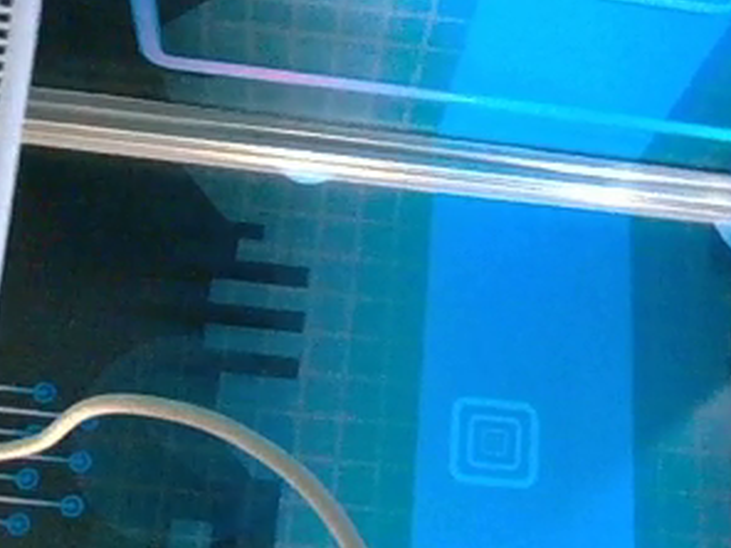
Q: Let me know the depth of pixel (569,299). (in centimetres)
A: 87.7 centimetres
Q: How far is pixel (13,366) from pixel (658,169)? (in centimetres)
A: 60.5 centimetres
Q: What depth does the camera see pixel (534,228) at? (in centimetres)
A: 90.3 centimetres
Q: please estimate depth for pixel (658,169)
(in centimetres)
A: 90.5 centimetres
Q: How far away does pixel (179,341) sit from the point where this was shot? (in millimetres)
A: 832 millimetres
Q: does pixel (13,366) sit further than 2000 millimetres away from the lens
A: no
